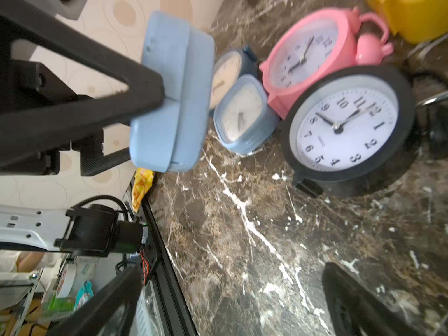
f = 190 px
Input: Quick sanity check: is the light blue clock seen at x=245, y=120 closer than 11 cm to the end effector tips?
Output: no
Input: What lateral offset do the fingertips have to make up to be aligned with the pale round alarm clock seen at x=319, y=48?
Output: 10.1 cm to the right
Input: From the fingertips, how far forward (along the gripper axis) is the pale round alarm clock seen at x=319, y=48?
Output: about 19.5 cm
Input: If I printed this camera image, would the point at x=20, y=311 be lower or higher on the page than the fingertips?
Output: lower
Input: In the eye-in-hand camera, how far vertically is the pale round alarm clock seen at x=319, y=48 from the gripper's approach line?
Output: 10.5 cm up
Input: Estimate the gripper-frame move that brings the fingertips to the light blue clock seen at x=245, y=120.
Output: 1.9 cm to the right; 2.3 cm up; 20.1 cm forward
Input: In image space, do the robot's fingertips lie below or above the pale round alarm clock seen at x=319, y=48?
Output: below
